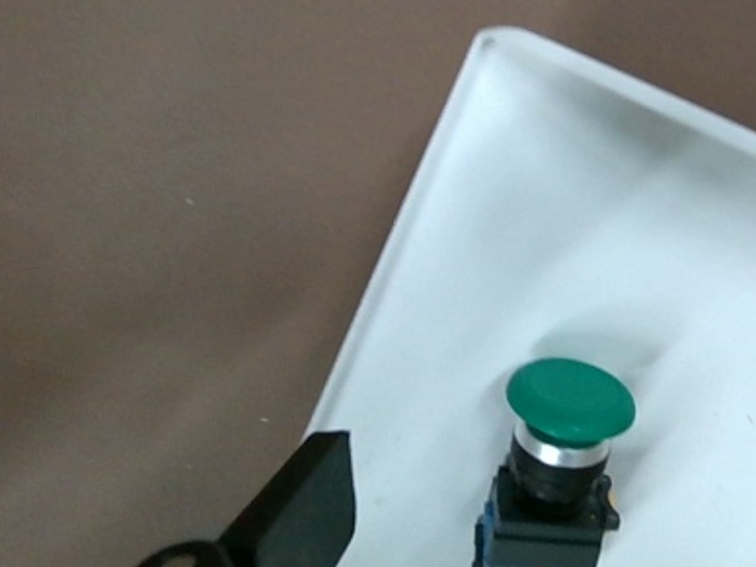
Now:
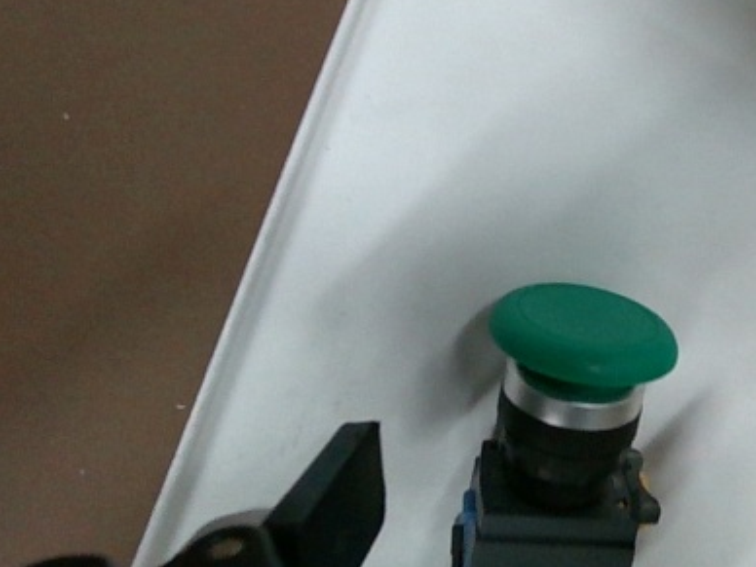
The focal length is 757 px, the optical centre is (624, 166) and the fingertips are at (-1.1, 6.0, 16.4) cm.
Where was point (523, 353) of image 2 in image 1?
[527, 414]
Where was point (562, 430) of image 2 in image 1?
[552, 466]
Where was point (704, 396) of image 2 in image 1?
[661, 437]
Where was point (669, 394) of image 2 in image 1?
[634, 436]
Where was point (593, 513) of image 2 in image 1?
[573, 521]
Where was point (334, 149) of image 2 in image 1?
[404, 266]
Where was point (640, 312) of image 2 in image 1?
[612, 385]
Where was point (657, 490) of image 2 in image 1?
[620, 506]
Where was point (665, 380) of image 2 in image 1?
[626, 433]
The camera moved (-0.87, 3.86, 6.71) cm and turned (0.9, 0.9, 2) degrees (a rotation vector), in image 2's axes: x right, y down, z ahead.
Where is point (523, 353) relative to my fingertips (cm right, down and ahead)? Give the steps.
In image 1: (527, 414)
Lens distortion: small
Without the rotation = (527, 414) rotated by (-0.9, -0.9, -2) degrees = (523, 431)
Shift in y = 431 - 353 = 78 px
Pixels from centre = 431 - 166 = 265 px
Depth = (focal length * move down - pixels from centre * move ahead) / shift = (757 * 3.86 - 265 * 6.71) / 78 = (2922.02 - 1778.15) / 78 = 1143.87 / 78 = 14.7 cm
Right of the camera = (x - centre x) * depth / focal length = (523 - 624) * 14.7 / 757 = -2.0 cm
Down from the camera = (y - centre y) * depth / focal length = (353 - 166) * 14.7 / 757 = 3.6 cm
From the fingertips = (right, down, depth) - fingertips = (-2.0, 3.6, 14.7) - (-1.1, 6.0, 16.4) = (-0.9, -2.4, -1.7) cm
Between the fingers? no
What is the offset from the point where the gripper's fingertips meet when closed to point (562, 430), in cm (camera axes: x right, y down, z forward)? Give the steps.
In image 1: (552, 466)
Lens distortion: small
Without the rotation = (552, 466) rotated by (-0.9, -0.9, -2) degrees = (550, 483)
Shift in y = 483 - 430 = 53 px
Pixels from centre = 483 - 166 = 317 px
Depth = (focal length * move down - pixels from centre * move ahead) / shift = (757 * 3.86 - 317 * 6.71) / 53 = (2922.02 - 2127.07) / 53 = 794.95 / 53 = 15.0 cm
Right of the camera = (x - centre x) * depth / focal length = (562 - 624) * 15.0 / 757 = -1.2 cm
Down from the camera = (y - centre y) * depth / focal length = (430 - 166) * 15.0 / 757 = 5.2 cm
From the fingertips = (right, down, depth) - fingertips = (-1.2, 5.2, 15.0) - (-1.1, 6.0, 16.4) = (-0.1, -0.8, -1.4) cm
Between the fingers? yes
